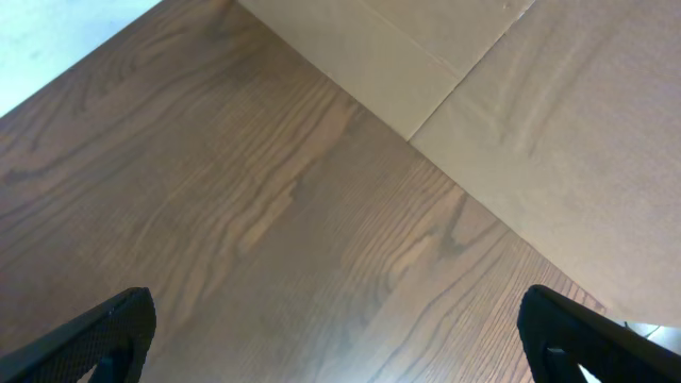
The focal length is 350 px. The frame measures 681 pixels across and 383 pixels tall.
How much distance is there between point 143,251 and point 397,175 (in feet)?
1.160

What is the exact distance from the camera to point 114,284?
417mm

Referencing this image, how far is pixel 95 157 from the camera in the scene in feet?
1.478

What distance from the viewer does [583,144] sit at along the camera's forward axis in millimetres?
308

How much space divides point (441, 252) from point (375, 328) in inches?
5.44

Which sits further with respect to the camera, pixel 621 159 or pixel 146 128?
pixel 146 128

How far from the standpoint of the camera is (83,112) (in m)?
0.463

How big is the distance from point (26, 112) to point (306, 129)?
37.1 cm

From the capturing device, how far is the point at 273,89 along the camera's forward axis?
51.1 cm

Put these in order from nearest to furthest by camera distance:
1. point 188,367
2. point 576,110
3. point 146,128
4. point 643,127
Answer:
point 643,127 → point 576,110 → point 188,367 → point 146,128

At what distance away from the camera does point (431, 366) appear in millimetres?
446

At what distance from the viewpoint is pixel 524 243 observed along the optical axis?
50.4 cm

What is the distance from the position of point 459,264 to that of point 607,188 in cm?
20.8

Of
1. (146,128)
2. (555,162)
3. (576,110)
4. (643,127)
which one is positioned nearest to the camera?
(643,127)

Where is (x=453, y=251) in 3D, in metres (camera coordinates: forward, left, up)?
(0.488, -0.165, -0.087)

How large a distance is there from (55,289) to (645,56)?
604 mm

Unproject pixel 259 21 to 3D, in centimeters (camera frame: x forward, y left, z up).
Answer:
(53.5, 12.2, 26.2)

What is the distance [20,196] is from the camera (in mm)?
426

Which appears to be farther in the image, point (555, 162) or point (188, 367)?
point (188, 367)

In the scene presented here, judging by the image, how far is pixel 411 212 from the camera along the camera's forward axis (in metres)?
0.493

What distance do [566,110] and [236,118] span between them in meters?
0.395

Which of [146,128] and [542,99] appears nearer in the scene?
[542,99]

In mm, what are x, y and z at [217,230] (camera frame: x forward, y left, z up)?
(450, 156, -53)
